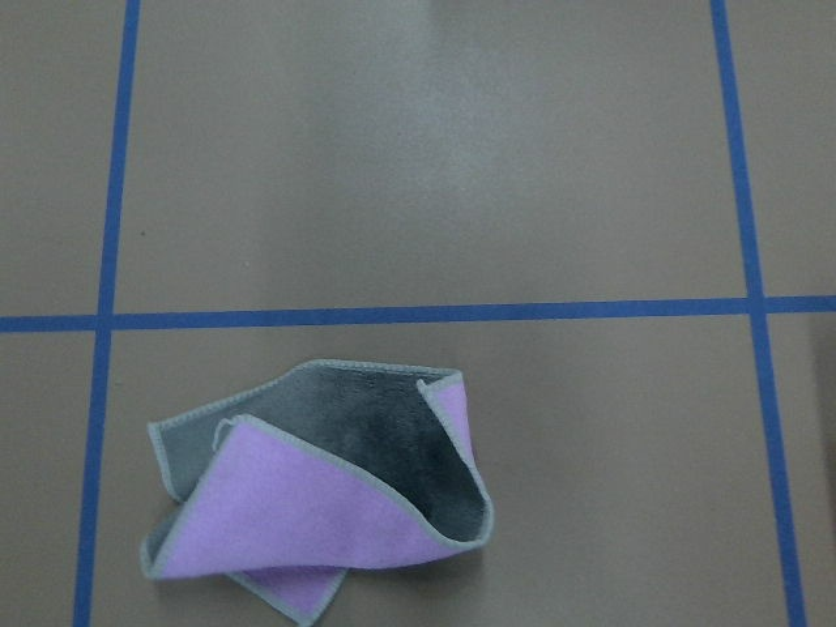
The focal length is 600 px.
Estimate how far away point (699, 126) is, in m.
0.389
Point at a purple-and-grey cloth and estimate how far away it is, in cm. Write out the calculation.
Position in the image: (332, 469)
Edge pixels: (142, 559), (468, 429)
Apparent size = sqrt((468 - 142)^2 + (559 - 429)^2) = 351 px
True size ≈ 18.8 cm
Depth = focal length * true size / apparent size = 600 * 18.8 / 351 = 32.1 cm
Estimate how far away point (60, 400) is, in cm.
36.9
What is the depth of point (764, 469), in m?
0.349
